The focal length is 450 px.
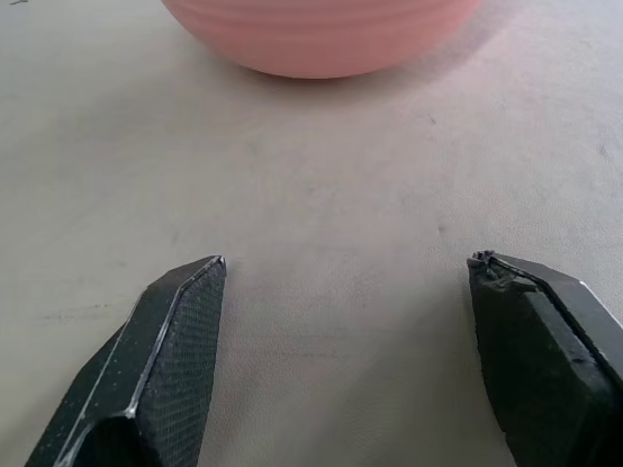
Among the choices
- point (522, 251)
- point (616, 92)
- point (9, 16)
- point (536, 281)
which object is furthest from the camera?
point (9, 16)

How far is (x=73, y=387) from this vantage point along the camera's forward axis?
6.1cm

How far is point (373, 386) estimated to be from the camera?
0.090 meters

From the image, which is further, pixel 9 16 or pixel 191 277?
pixel 9 16

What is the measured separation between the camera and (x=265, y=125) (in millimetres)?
141

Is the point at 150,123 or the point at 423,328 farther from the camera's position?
the point at 150,123

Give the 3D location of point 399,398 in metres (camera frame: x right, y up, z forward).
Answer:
(0.018, -0.033, 0.088)

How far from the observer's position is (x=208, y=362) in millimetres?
87

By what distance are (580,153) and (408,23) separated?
6.0cm

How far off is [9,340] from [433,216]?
0.106 metres

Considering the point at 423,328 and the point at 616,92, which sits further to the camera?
the point at 616,92

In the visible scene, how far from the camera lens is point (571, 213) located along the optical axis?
0.112 metres

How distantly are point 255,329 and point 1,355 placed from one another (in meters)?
0.058

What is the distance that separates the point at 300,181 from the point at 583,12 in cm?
13.7

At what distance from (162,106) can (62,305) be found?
77 mm

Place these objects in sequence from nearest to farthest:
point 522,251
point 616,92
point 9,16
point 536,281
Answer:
point 536,281 → point 522,251 → point 616,92 → point 9,16

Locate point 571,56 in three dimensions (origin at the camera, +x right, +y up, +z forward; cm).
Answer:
(9.0, 6.1, 15.4)

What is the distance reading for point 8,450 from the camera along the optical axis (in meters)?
0.085

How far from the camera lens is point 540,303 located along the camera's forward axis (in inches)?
2.77

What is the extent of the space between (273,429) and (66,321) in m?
0.056

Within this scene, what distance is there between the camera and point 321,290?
0.341ft

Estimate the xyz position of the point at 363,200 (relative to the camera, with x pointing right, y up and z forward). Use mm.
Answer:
(14, 9, 119)

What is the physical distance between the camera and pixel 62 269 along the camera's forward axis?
0.366 feet
